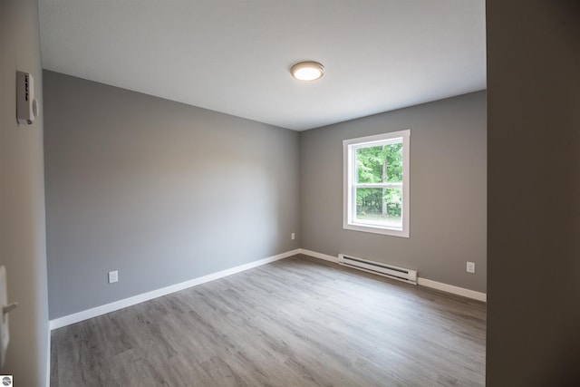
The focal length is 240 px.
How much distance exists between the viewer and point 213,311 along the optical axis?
266 cm

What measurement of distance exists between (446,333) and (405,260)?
1318 millimetres

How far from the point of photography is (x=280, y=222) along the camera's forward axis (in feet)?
15.0

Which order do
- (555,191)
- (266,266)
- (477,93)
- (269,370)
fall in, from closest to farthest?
(555,191), (269,370), (477,93), (266,266)

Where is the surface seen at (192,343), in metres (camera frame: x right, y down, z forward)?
(-0.85, 1.31, 2.12)

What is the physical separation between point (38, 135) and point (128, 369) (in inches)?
69.2

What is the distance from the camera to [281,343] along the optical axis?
2100 millimetres

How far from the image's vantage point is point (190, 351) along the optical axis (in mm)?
2021

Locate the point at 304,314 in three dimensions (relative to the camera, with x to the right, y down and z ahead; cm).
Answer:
(15, 129, 257)

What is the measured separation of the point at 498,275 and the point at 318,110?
3074 millimetres

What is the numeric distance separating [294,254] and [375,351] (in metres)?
2.87

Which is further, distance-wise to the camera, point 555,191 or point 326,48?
point 326,48

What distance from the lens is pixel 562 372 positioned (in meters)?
0.73

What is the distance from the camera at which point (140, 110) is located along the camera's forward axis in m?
2.87

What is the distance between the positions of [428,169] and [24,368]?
378cm

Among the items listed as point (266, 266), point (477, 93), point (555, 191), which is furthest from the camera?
point (266, 266)

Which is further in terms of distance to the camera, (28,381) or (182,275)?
(182,275)

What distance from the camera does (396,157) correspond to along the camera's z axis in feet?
11.9

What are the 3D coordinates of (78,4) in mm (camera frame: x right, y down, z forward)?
(-1319, -1175, 1514)

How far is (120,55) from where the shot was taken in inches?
81.5

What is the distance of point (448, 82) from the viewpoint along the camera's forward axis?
2.62m

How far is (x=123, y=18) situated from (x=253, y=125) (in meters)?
2.50

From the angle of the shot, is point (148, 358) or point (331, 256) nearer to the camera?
point (148, 358)
